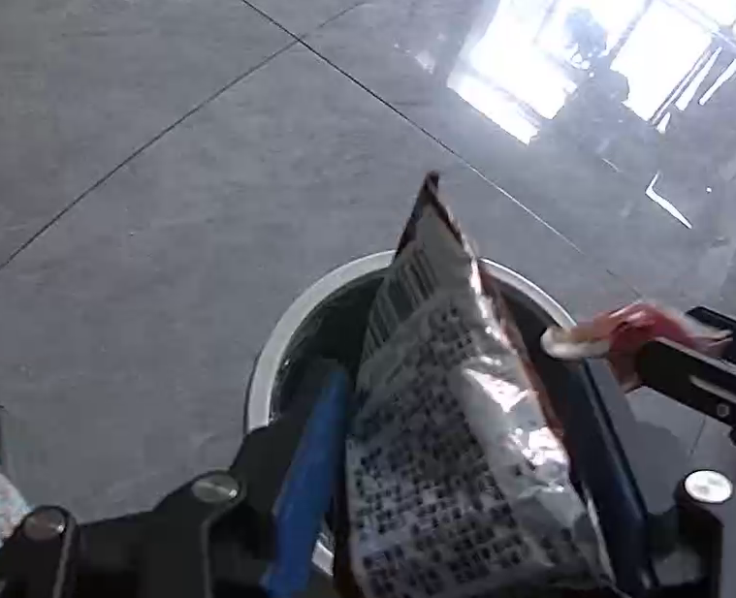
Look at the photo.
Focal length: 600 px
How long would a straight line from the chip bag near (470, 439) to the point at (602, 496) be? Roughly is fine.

2cm

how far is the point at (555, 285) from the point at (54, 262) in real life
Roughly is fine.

63cm

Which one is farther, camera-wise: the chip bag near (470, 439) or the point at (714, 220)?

the point at (714, 220)

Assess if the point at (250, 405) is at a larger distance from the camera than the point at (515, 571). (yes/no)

yes

